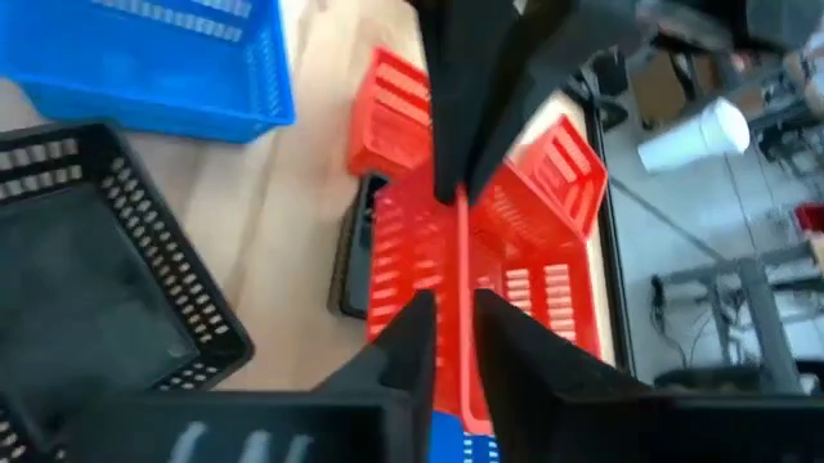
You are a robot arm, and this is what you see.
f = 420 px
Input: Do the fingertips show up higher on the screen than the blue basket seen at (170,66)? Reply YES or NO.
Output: NO
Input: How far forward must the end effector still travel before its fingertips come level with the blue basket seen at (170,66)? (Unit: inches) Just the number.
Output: 9.1
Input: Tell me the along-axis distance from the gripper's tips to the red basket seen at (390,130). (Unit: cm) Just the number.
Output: 33.2
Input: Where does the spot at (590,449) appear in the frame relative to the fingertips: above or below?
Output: below
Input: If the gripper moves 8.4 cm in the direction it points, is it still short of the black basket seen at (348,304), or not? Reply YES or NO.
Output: YES
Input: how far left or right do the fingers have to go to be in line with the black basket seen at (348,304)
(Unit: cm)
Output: 5.6 to the left
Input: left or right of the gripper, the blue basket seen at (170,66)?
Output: left
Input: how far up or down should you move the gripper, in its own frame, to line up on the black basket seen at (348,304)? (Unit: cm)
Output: 8.3 down
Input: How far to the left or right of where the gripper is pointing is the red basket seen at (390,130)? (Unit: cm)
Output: 3.8 to the left
